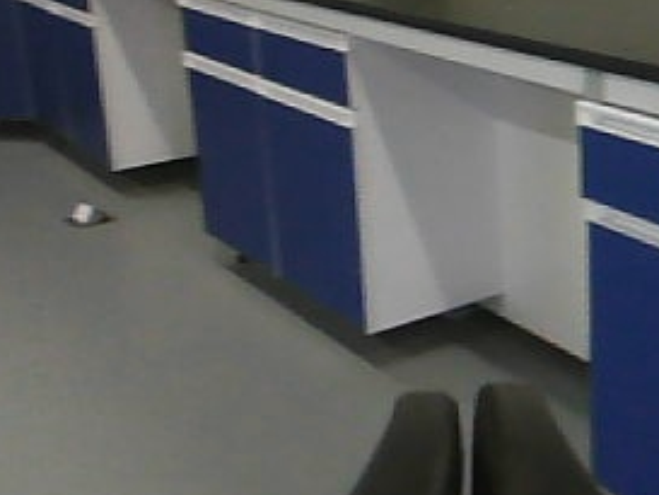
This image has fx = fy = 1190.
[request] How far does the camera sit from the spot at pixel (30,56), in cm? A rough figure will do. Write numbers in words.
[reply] Four hundred eight centimetres.
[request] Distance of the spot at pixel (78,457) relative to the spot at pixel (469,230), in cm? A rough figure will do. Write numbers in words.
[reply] Eighty-one centimetres.
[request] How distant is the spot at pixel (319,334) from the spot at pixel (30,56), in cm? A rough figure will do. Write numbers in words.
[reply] Two hundred five centimetres.
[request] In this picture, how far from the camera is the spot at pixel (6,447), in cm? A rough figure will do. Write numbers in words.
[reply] Two hundred twenty-four centimetres.
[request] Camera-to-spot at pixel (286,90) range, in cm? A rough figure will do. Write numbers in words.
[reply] Two hundred forty-two centimetres.
